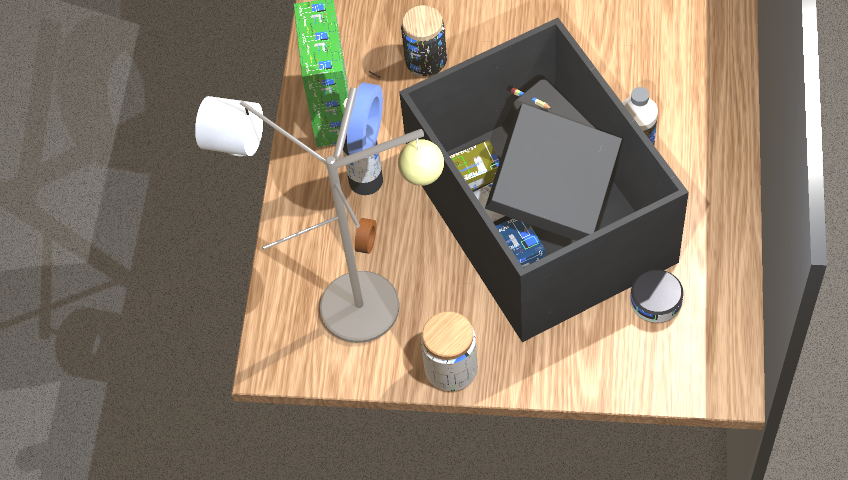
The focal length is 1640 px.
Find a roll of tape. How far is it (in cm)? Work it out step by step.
Location: (365, 236)
Edges: (362, 252), (368, 219)
Size in the image = √((368 − 362)² + (252 − 219)²) = 34 px
Actual size ≈ 4.8 cm
Depth = focal length × actual size ÷ size in the image = 1640 × 4.8 ÷ 34 = 231.5 cm
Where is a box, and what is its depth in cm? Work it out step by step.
Location: (553, 173)
Edges: (536, 226), (571, 121)
Size in the image = √((571 − 536)² + (226 − 121)²) = 111 px
Actual size ≈ 17.6 cm
Depth = focal length × actual size ÷ size in the image = 1640 × 17.6 ÷ 111 = 260.0 cm
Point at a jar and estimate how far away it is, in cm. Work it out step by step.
Location: (424, 40)
Edges: (403, 42), (444, 38)
Size in the image = √((444 − 403)² + (42 − 38)²) = 41 px
Actual size ≈ 7.2 cm
Depth = focal length × actual size ÷ size in the image = 1640 × 7.2 ÷ 41 = 288.0 cm
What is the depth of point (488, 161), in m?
2.786
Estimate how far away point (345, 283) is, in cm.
274.3
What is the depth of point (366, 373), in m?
2.671
